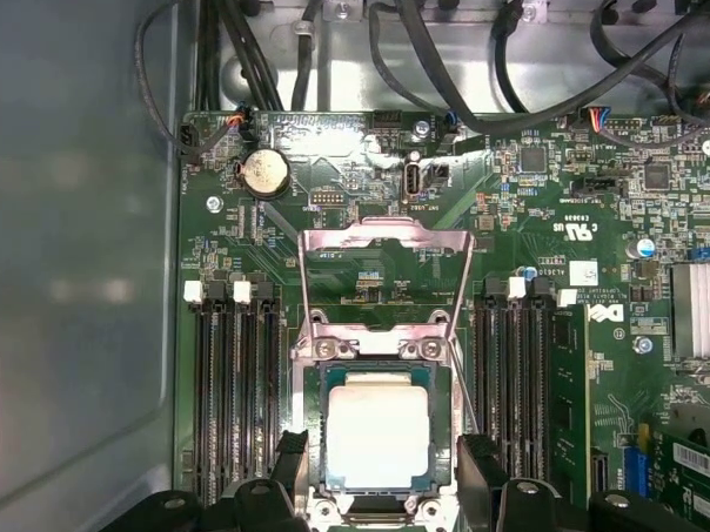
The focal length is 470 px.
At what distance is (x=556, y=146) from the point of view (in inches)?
8.60

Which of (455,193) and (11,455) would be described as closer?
(11,455)

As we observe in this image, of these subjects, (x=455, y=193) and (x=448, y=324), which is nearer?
(x=448, y=324)

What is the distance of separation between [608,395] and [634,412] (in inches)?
0.56

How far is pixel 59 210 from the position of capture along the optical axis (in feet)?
0.437

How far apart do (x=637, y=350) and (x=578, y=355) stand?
0.051 metres

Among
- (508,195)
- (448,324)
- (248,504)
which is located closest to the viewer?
(248,504)

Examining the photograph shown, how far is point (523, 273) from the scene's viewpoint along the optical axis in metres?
0.209

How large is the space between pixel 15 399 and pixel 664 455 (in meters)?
0.227

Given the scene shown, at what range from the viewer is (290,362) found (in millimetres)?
210

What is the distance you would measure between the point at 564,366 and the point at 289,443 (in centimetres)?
12.3

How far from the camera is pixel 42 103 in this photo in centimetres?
12.7

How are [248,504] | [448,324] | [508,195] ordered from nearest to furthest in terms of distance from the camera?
[248,504]
[448,324]
[508,195]

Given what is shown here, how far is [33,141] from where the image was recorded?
0.403 ft

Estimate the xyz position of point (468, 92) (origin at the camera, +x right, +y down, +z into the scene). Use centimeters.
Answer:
(5.7, -8.8, 23.4)

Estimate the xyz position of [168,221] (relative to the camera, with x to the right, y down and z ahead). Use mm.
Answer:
(-84, -20, 209)

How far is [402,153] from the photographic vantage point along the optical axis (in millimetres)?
218

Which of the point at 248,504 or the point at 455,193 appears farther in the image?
the point at 455,193

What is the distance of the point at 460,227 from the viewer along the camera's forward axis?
0.216 m

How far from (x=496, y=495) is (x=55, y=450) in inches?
4.73

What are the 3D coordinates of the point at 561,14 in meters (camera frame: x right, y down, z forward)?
(0.106, -0.130, 0.238)

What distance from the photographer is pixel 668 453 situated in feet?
0.602

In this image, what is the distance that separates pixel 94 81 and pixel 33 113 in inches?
1.35
